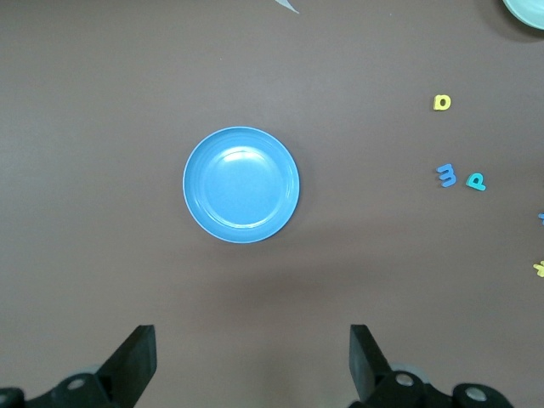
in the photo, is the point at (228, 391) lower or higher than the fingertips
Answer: lower
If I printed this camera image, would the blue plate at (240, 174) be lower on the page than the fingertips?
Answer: no
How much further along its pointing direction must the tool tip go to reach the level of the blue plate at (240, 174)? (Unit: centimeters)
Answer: 41.6
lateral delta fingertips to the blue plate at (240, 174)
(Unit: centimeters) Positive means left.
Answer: 4.9
